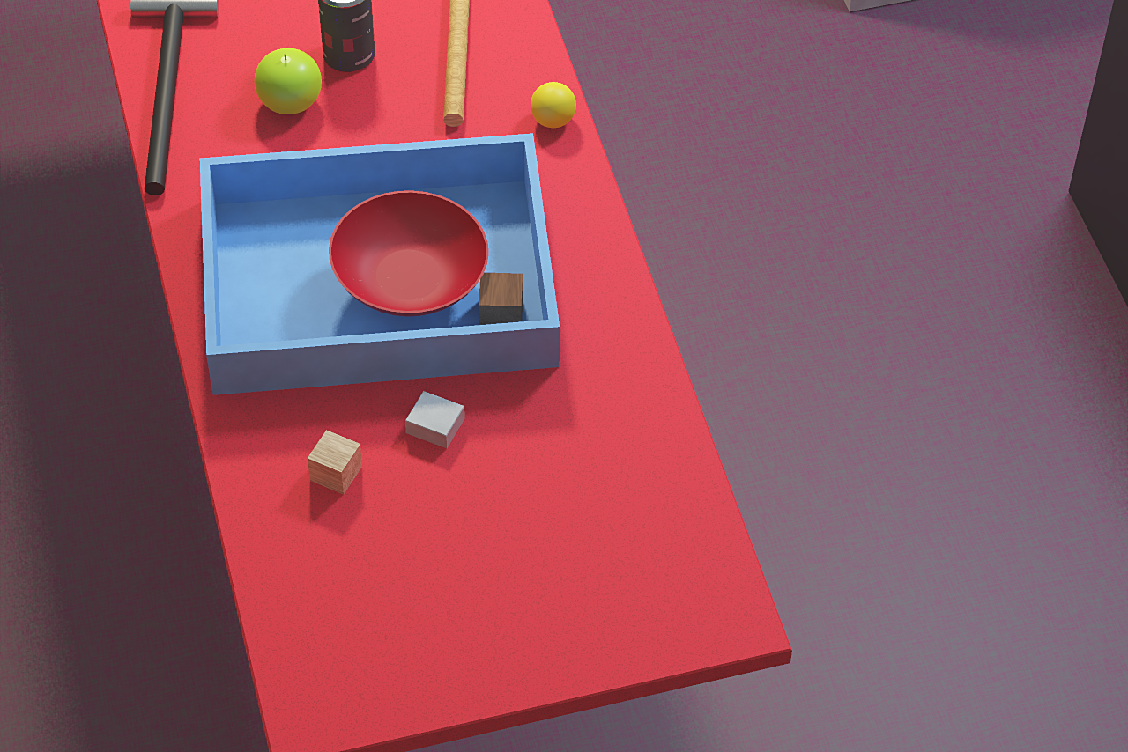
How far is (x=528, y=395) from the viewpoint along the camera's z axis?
3061 mm

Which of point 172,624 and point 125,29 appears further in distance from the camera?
point 172,624

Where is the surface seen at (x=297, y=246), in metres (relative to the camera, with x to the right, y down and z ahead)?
(-0.319, -0.155, 3.191)

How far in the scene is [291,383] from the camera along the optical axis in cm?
305.6

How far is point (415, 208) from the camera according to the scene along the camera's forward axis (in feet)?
10.38

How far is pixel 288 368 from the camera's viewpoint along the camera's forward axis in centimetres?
303.4

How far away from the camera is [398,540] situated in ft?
9.64

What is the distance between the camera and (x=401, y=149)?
125.64 inches

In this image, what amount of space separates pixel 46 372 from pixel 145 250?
27.2 centimetres

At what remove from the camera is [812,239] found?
418.6 centimetres

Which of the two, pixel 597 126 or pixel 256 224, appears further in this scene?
pixel 597 126

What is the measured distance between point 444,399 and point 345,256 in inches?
8.97

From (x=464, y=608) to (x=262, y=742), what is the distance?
0.84m

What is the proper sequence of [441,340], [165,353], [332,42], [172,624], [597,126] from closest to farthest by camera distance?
1. [441,340]
2. [332,42]
3. [172,624]
4. [165,353]
5. [597,126]

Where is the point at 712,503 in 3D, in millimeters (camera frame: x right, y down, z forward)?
(166, 142, 2971)

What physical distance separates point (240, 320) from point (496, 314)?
303 mm

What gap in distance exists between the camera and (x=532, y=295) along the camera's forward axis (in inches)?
123.94
